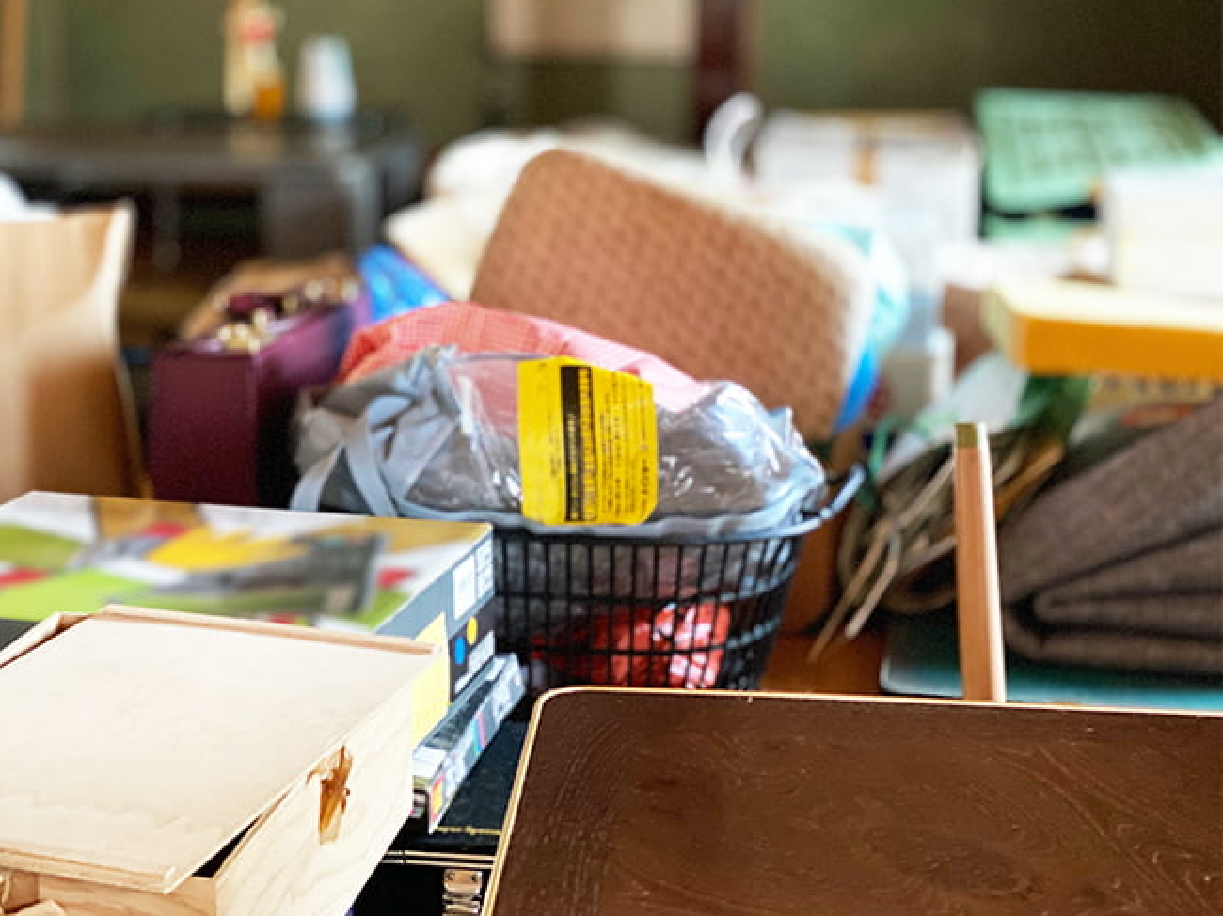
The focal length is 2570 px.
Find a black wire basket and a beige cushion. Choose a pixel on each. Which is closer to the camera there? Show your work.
Black wire basket: at (651, 600), depth ≈ 180.6 cm
Beige cushion: at (685, 283), depth ≈ 208.0 cm
Depths: 180.6 < 208.0
Closer: black wire basket
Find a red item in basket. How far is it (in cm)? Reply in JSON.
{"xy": [638, 647], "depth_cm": 183.8}
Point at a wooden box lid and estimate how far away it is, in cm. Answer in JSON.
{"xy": [162, 736], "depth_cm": 145.7}
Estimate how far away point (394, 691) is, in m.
1.499
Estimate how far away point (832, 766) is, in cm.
147.3
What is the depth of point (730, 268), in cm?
207.3
